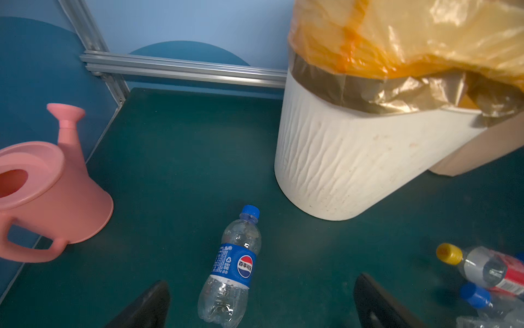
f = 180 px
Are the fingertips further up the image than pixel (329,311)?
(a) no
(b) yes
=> (b) yes
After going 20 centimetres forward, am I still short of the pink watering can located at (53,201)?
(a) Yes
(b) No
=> (b) No
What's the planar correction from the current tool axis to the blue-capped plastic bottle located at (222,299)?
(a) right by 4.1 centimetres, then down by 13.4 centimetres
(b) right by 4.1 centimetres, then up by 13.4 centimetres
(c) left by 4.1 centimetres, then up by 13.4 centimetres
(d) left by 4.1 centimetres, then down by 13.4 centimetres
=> (d) left by 4.1 centimetres, then down by 13.4 centimetres
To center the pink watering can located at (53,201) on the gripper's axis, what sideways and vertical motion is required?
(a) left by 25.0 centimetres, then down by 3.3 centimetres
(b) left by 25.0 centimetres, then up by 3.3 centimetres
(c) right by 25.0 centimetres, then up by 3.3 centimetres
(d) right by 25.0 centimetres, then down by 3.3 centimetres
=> (a) left by 25.0 centimetres, then down by 3.3 centimetres
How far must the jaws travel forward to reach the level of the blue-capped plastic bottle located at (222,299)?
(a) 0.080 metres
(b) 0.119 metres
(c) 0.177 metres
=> (a) 0.080 metres
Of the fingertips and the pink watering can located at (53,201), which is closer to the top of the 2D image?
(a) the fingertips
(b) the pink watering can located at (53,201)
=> (b) the pink watering can located at (53,201)
